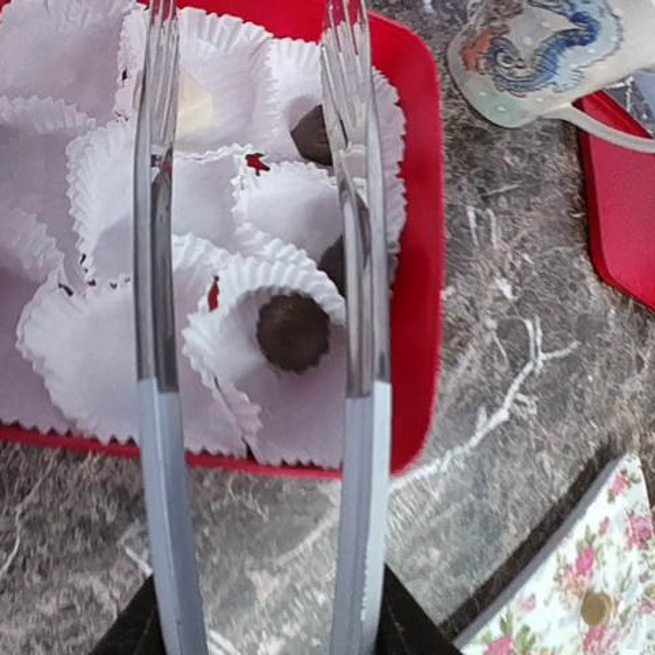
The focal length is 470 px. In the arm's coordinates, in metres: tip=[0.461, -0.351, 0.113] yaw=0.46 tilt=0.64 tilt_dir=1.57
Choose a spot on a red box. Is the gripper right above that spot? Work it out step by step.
Red box: at (403, 57)
Spot straight below the gripper: (198, 496)
Gap right in the image: about 0.079 m
Gap up in the image: about 0.182 m
Image right, in the arm's axes = (cos(yaw), sin(yaw)) = (cos(0.46), sin(0.46)) = (0.896, 0.444)
Image up, in the arm's axes = (-sin(yaw), cos(yaw)) = (-0.444, 0.896)
Move = gap right * image right + gap up * image up = 0.079 * (0.896, 0.444) + 0.182 * (-0.444, 0.896) = (-0.010, 0.198) m
Target = tip + move = (0.461, -0.351) + (-0.010, 0.198) = (0.451, -0.153) m
Length of the move = sqrt((-0.010)^2 + 0.198^2) = 0.198 m
Lined up (within 0.02 m)? 0.198 >= 0.02, so no
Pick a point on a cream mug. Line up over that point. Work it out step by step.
Cream mug: at (524, 57)
Spot straight below the gripper: (198, 496)
Gap right in the image: about 0.161 m
Gap up in the image: about 0.210 m
Image right, in the arm's axes = (cos(yaw), sin(yaw)) = (cos(0.46), sin(0.46)) = (0.896, 0.444)
Image up, in the arm's axes = (-sin(yaw), cos(yaw)) = (-0.444, 0.896)
Move = gap right * image right + gap up * image up = 0.161 * (0.896, 0.444) + 0.210 * (-0.444, 0.896) = (0.051, 0.260) m
Target = tip + move = (0.461, -0.351) + (0.051, 0.260) = (0.512, -0.091) m
Length of the move = sqrt(0.051^2 + 0.260^2) = 0.265 m
Already lined up (within 0.02 m)? 0.265 >= 0.02, so no
